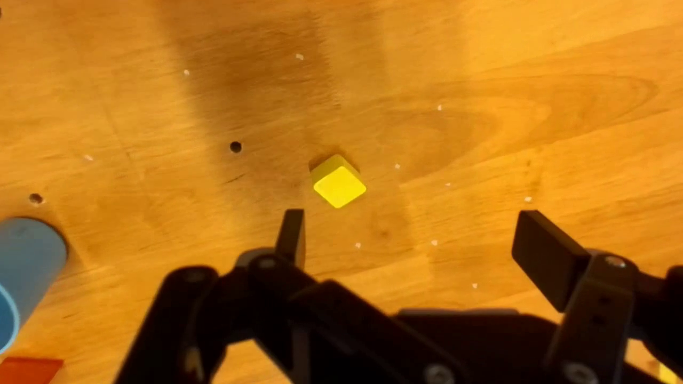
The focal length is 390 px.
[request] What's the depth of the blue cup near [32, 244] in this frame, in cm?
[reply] 27.3cm.
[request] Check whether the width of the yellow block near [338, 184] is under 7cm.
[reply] Yep.
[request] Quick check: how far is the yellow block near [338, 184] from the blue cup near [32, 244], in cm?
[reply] 21.9cm.
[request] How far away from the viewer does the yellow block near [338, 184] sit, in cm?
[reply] 30.3cm.
